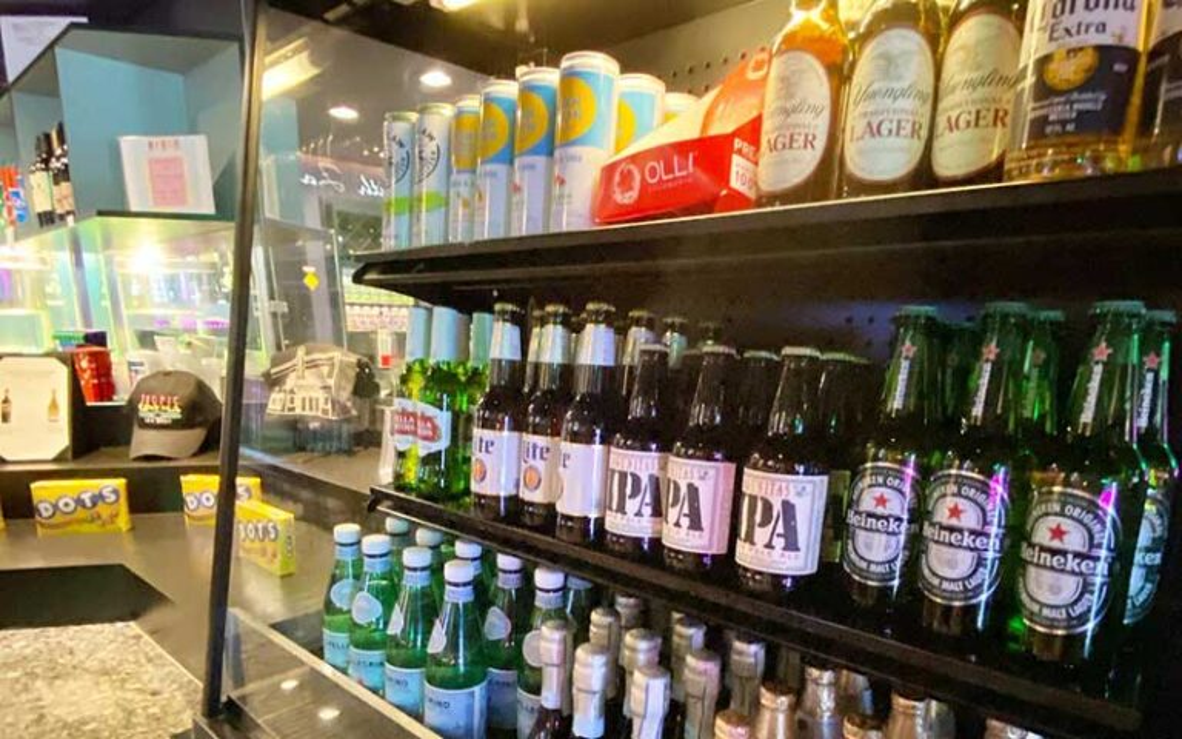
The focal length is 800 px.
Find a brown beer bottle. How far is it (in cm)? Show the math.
Pixel: (590, 430)
Edges: (577, 541), (602, 304)
Apparent size = sqrt((602 - 577)^2 + (541 - 304)^2) = 238 px
True size ≈ 21.1 cm
Distance from the camera = focal length * true size / apparent size = 800 * 21.1 / 238 = 70.9 cm
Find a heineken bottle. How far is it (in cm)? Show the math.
Pixel: (1088, 507)
Edges: (1061, 664), (1122, 300)
Apparent size = sqrt((1122 - 1061)^2 + (664 - 300)^2) = 369 px
True size ≈ 23.4 cm
Distance from the camera = focal length * true size / apparent size = 800 * 23.4 / 369 = 50.7 cm
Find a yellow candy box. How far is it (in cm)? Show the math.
Pixel: (80, 505)
Edges: (33, 507), (128, 507)
Apparent size = 128 - 33 = 95 px
True size ≈ 17.6 cm
Distance from the camera = focal length * true size / apparent size = 800 * 17.6 / 95 = 148.2 cm
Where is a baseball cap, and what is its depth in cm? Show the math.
Pixel: (171, 414)
Edges: (131, 450), (208, 385)
Apparent size = sqrt((208 - 131)^2 + (450 - 385)^2) = 101 px
True size ≈ 20.2 cm
Distance from the camera = focal length * true size / apparent size = 800 * 20.2 / 101 = 160.0 cm
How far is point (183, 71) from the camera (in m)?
1.832
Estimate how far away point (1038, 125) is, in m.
0.496
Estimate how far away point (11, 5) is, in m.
2.387
